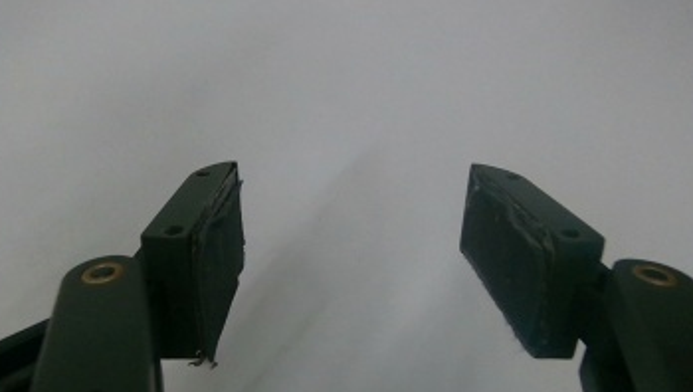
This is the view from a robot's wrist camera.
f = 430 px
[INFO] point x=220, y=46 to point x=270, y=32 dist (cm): 2.1
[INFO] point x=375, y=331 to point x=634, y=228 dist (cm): 11.1
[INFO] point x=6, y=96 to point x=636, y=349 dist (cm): 19.7
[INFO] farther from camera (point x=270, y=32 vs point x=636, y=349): point x=270, y=32
